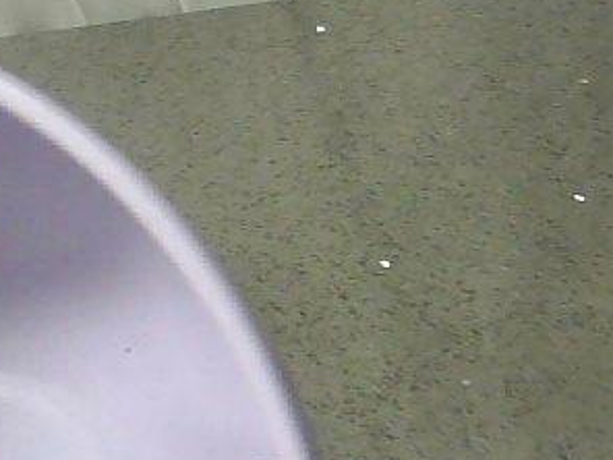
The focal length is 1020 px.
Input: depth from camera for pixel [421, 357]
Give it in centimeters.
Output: 54.3 cm
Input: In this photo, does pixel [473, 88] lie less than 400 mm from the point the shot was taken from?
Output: no
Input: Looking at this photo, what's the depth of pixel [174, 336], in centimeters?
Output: 15.2 cm
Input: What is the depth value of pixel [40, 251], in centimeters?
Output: 15.5 cm
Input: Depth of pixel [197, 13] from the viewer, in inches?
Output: 34.3 in
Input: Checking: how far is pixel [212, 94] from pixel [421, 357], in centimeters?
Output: 32.2 cm
